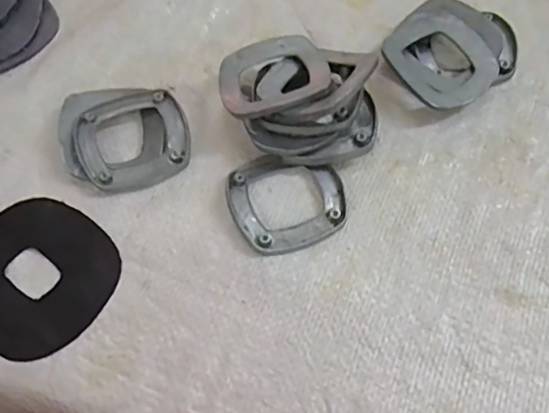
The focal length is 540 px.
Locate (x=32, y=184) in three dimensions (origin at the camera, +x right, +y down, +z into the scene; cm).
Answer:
(-13.6, -1.2, 30.7)

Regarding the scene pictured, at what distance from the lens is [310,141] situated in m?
0.30

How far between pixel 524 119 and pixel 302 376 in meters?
0.20

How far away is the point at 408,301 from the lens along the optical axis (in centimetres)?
27.6

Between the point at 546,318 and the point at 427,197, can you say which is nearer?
the point at 546,318

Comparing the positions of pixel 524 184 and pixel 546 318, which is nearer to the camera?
pixel 546 318

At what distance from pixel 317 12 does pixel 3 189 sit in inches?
8.78

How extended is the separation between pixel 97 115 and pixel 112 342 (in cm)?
12.9

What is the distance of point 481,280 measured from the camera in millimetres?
279

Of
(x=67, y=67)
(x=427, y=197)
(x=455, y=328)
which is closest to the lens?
(x=455, y=328)

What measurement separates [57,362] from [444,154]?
9.17 inches

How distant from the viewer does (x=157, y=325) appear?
27.1 cm

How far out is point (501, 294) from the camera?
10.86 inches

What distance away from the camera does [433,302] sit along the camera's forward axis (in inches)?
10.85

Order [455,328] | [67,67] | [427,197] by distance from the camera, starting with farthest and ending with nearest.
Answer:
[67,67]
[427,197]
[455,328]

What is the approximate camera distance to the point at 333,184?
300 millimetres

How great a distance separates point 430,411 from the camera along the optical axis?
0.25m

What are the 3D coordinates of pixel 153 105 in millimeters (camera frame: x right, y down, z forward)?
(-71, -59, 318)

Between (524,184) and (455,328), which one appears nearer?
(455,328)

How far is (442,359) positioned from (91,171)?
207 millimetres

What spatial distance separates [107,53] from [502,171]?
0.820 ft

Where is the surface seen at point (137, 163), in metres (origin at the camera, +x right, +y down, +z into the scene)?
(-0.077, -0.025, 0.308)

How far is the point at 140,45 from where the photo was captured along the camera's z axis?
13.72 inches
